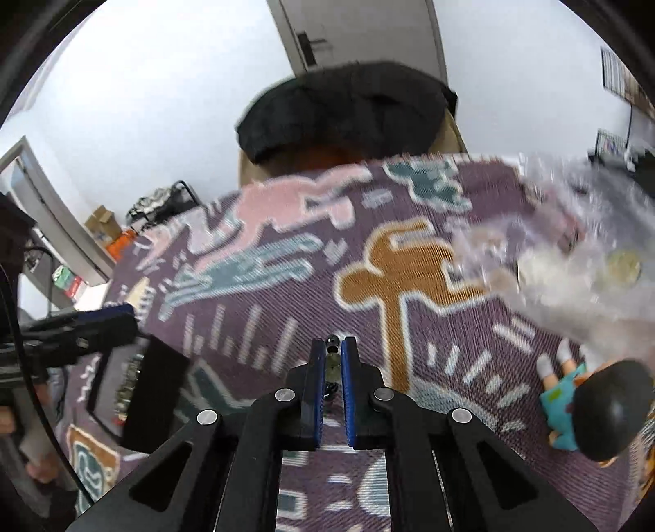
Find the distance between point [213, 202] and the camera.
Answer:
Point [213, 202] is at a depth of 15.1 inches.
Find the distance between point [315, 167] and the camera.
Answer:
Point [315, 167] is at a depth of 21.8 inches.
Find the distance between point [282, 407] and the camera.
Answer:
Point [282, 407] is at a depth of 2.8 inches.
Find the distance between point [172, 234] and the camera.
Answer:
Point [172, 234] is at a depth of 15.8 inches.
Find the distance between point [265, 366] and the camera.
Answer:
Point [265, 366] is at a depth of 8.1 inches.
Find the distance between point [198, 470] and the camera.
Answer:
Point [198, 470] is at a depth of 1.6 inches.
